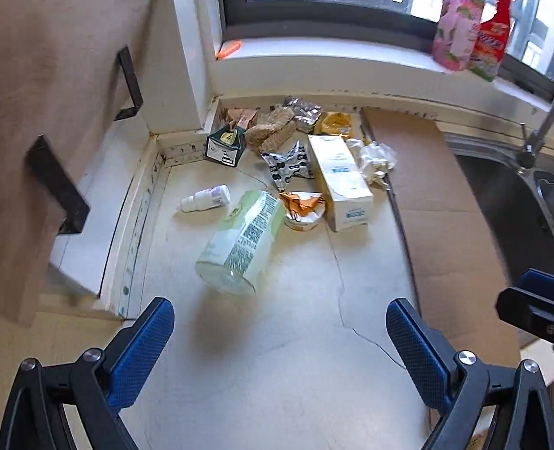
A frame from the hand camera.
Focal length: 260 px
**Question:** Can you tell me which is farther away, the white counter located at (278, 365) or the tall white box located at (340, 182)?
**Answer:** tall white box

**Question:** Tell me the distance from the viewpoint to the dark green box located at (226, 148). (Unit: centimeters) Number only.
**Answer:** 35.5

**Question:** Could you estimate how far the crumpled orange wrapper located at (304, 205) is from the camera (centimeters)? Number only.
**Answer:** 30.8

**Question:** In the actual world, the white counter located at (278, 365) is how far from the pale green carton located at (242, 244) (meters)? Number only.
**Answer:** 0.126

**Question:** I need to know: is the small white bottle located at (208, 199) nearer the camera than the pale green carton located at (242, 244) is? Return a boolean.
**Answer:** false

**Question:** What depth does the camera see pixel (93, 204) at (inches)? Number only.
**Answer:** 9.0

